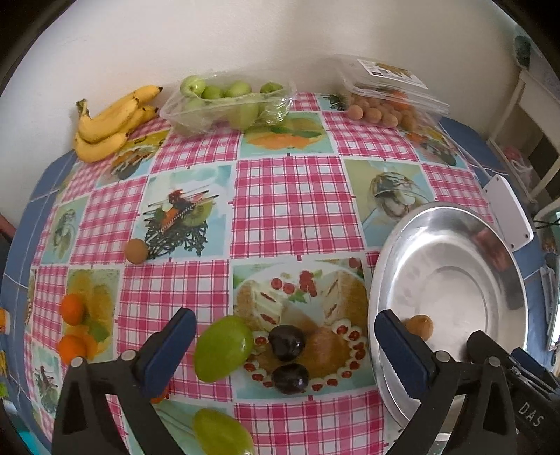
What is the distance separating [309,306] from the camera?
16.8cm

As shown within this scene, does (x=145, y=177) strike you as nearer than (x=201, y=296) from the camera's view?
No

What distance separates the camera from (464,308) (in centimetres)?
15.9

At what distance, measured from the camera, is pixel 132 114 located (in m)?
0.248

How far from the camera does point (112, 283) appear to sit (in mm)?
175

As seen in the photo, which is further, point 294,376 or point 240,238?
point 240,238

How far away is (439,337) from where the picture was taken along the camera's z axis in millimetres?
150

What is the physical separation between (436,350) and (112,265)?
0.343 meters

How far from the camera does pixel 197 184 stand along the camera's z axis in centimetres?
22.4

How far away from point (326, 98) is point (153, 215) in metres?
0.334

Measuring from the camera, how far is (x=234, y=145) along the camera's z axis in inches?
9.74

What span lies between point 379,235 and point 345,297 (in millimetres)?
73

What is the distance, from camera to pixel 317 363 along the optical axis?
0.148 metres

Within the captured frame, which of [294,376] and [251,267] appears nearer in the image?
[294,376]

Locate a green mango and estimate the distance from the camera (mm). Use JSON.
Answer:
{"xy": [224, 348], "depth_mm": 126}

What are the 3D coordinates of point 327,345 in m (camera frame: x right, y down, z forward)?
(0.034, 0.078, 0.155)

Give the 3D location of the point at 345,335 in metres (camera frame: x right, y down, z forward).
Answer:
(0.049, 0.072, 0.158)

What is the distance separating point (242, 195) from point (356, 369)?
195 mm
